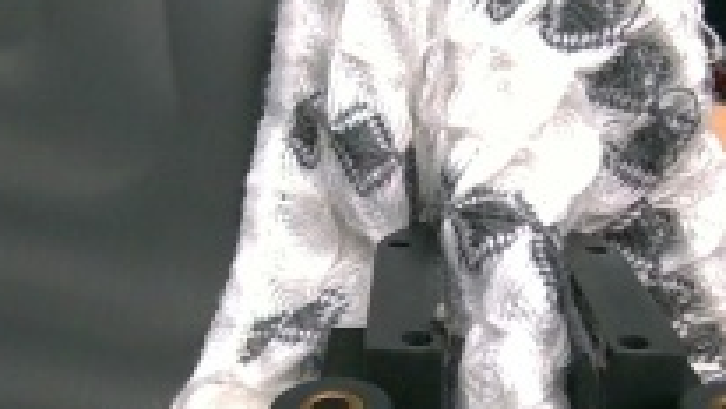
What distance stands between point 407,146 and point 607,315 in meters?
0.041

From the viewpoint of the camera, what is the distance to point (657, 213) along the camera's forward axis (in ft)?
0.381

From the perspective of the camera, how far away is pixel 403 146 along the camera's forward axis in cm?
11.1

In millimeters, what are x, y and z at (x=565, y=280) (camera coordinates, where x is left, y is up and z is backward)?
(-25, -9, -91)

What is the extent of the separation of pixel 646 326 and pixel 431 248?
0.097 feet

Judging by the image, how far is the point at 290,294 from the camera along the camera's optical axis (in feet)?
0.411

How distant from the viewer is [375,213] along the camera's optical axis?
11.3 centimetres

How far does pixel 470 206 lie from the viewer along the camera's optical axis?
9.4cm

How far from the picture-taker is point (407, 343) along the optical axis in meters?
0.082

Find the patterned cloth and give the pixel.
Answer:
[509, 107]

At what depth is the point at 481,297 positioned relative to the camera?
89 millimetres

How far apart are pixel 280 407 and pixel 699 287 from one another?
0.246ft

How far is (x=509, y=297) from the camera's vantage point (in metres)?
0.088

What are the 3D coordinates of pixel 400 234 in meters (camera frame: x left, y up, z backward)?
(-0.005, -0.004, -0.105)

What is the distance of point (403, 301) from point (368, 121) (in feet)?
0.111
